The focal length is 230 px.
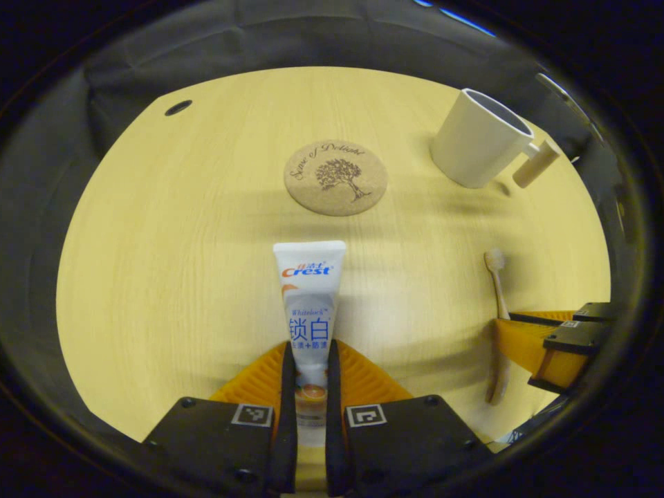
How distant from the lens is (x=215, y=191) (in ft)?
0.570

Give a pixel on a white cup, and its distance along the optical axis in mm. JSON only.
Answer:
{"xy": [476, 139], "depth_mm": 136}

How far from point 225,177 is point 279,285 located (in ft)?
0.419

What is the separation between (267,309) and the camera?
0.144 metres

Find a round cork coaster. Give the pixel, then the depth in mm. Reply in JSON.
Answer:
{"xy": [335, 178], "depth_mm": 176}

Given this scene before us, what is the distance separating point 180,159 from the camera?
0.615ft

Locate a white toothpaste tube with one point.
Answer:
(310, 290)

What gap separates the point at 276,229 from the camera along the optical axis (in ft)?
0.540

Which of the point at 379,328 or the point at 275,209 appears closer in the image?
the point at 379,328

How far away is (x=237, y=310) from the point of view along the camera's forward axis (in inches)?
5.59

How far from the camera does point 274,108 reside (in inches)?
8.75

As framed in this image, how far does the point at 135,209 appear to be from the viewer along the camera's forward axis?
6.43 inches

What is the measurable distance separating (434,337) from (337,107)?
0.999ft

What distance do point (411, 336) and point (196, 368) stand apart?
0.552 feet

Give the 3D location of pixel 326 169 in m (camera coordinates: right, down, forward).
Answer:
(-0.004, -0.078, 0.179)

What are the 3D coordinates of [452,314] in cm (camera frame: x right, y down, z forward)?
(9.9, 5.9, 15.1)

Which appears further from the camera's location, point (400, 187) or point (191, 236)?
point (400, 187)

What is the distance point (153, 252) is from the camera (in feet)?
0.492

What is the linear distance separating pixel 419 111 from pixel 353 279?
0.297 meters

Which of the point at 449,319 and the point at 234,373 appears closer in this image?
the point at 234,373
